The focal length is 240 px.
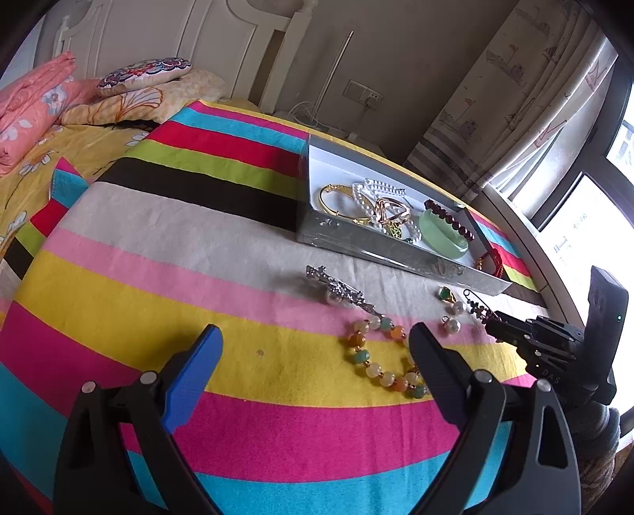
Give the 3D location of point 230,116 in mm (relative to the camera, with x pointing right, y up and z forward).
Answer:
(-135, 230, 323)

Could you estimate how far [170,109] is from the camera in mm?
521

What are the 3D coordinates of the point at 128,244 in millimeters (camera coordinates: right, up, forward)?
(-126, 11, 129)

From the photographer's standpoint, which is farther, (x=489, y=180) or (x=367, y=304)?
(x=489, y=180)

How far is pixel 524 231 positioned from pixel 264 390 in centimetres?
73.8

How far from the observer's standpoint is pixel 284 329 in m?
0.139

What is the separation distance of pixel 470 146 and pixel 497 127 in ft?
0.485

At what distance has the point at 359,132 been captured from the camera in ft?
3.436

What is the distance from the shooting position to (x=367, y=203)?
0.247 m

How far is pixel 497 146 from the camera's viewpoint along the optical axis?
22.32 inches

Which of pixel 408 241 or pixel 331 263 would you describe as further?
pixel 408 241

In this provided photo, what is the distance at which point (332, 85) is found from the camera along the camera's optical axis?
0.878m

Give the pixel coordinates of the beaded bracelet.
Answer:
[380,357]

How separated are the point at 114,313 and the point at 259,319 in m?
0.088

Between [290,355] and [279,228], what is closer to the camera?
[290,355]

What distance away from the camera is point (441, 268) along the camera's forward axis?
0.711 ft

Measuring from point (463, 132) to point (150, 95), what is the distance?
109.1cm

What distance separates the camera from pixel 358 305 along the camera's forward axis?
159 mm
